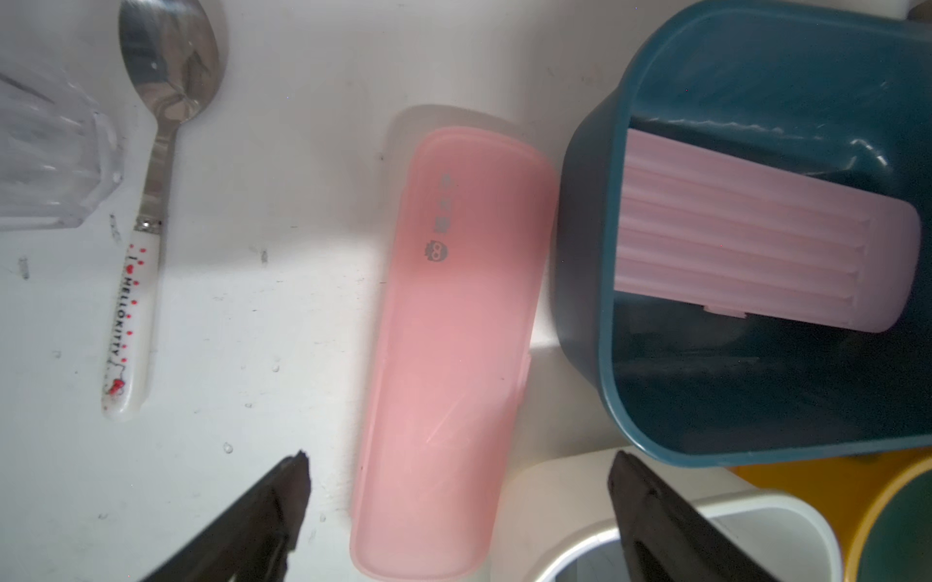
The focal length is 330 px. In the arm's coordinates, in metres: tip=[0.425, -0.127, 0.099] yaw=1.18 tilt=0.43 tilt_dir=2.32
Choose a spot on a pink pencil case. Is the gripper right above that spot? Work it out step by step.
Pink pencil case: at (742, 237)
Going straight down, the gripper lands at: (435, 380)
Error right in the image ≈ 0.162 m
Error up in the image ≈ 0.067 m
Image right, in the arm's axes = (cos(yaw), sin(yaw)) = (cos(1.18), sin(1.18)) = (0.381, 0.925)
Image up, in the arm's axes = (-sin(yaw), cos(yaw)) = (-0.925, 0.381)
Move = error right × image right + error up × image up = 0.162 × (0.381, 0.925) + 0.067 × (-0.925, 0.381) = (0.000, 0.175) m
Target = tip + move = (0.425, -0.127) + (0.000, 0.175) = (0.425, 0.048) m
Length of the move = √(0.000² + 0.175²) = 0.175 m
Lined up (within 0.02 m)? 0.175 ≥ 0.02, so no
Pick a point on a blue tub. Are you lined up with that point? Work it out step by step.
Blue tub: at (794, 88)
Going straight down, the gripper lands at: (435, 380)
Error right in the image ≈ 0.167 m
Error up in the image ≈ 0.132 m
Image right, in the arm's axes = (cos(yaw), sin(yaw)) = (cos(1.18), sin(1.18)) = (0.381, 0.925)
Image up, in the arm's axes = (-sin(yaw), cos(yaw)) = (-0.925, 0.381)
Move = error right × image right + error up × image up = 0.167 × (0.381, 0.925) + 0.132 × (-0.925, 0.381) = (-0.058, 0.205) m
Target = tip + move = (0.425, -0.127) + (-0.058, 0.205) = (0.367, 0.078) m
Length of the move = √((-0.058)² + 0.205²) = 0.213 m
Lined up (within 0.02 m)? 0.213 ≥ 0.02, so no
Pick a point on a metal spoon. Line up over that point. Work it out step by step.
Metal spoon: at (166, 33)
Going straight down, the gripper lands at: (435, 380)
Error right in the image ≈ -0.104 m
Error up in the image ≈ 0.140 m
Image right, in the arm's axes = (cos(yaw), sin(yaw)) = (cos(1.18), sin(1.18)) = (0.381, 0.925)
Image up, in the arm's axes = (-sin(yaw), cos(yaw)) = (-0.925, 0.381)
Move = error right × image right + error up × image up = -0.104 × (0.381, 0.925) + 0.140 × (-0.925, 0.381) = (-0.169, -0.043) m
Target = tip + move = (0.425, -0.127) + (-0.169, -0.043) = (0.256, -0.170) m
Length of the move = √((-0.169)² + (-0.043)²) = 0.174 m
Lined up before the move (within 0.02 m)? 0.174 ≥ 0.02, so no
